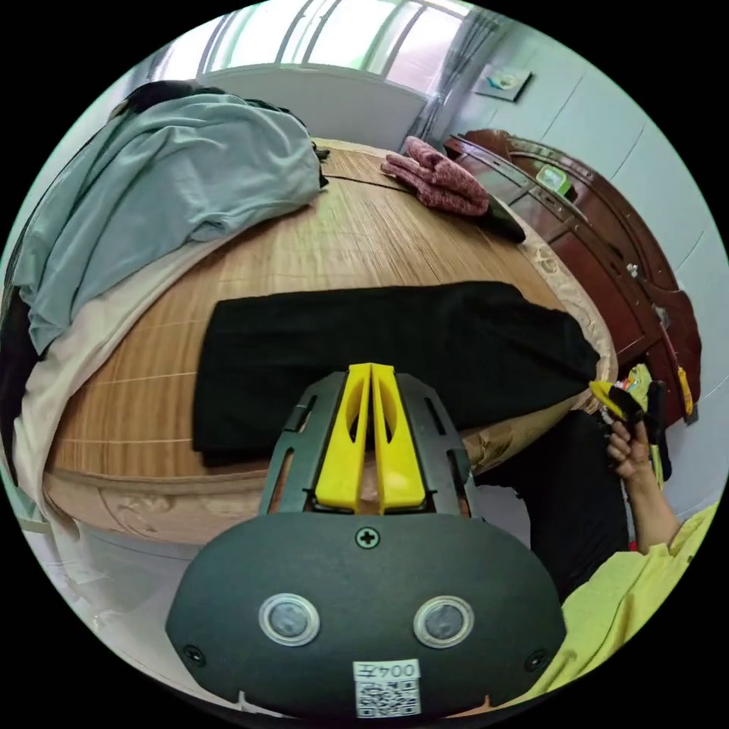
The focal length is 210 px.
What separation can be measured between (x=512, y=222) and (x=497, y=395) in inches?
37.93

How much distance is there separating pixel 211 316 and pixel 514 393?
0.47 metres

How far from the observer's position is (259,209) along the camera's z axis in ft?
1.05

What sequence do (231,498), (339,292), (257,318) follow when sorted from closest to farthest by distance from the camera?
(231,498) < (257,318) < (339,292)

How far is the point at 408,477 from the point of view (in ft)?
0.22

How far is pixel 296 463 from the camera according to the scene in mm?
69

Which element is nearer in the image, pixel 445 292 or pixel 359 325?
pixel 359 325

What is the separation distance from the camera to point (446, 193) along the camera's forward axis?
0.59 metres

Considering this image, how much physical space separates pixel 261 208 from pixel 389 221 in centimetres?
32.6

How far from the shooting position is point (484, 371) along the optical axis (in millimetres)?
307

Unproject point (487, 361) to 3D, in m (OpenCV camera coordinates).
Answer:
(0.198, -0.016, 0.321)

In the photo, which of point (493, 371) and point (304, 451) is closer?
point (304, 451)

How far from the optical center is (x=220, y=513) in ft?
0.52

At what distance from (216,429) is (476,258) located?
2.337ft

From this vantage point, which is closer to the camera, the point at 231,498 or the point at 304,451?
the point at 304,451

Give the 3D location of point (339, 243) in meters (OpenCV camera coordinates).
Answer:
(-0.055, -0.253, 0.382)

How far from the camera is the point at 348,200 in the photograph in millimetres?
495

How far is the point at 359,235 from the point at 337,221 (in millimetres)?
72

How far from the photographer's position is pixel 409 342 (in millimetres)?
295

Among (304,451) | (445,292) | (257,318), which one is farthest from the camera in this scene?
(445,292)

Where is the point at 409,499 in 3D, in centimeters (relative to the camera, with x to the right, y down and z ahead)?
(1.4, 4.1, 6.0)

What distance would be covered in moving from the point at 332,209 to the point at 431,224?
314mm

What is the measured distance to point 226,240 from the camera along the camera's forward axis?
305 millimetres
